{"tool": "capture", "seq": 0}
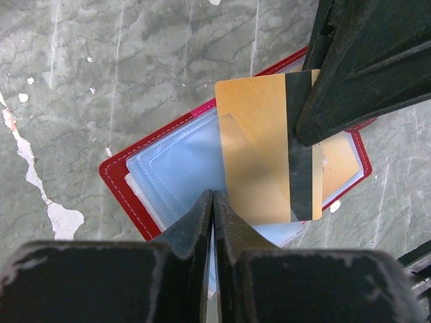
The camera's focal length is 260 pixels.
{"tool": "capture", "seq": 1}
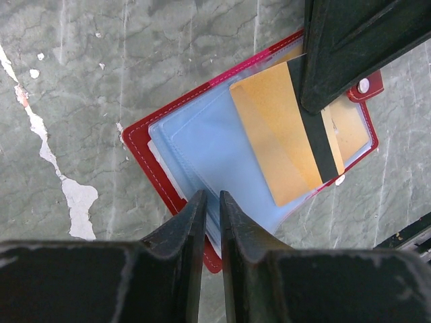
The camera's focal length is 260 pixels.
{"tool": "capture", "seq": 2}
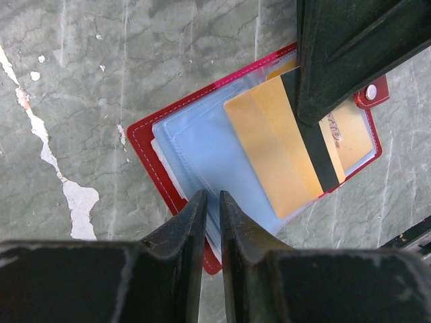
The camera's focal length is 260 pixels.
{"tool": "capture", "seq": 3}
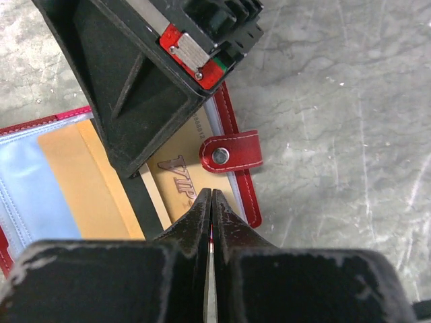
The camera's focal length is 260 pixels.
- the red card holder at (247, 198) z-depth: 17.6 cm
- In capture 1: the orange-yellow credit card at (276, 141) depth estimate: 16.3 cm
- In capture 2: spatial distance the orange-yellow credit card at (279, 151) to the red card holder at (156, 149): 7.2 cm
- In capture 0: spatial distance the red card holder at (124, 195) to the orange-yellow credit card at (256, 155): 7.3 cm
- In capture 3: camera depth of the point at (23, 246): 15.0 cm
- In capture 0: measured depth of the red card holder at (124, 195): 14.0 cm
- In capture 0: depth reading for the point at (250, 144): 13.9 cm
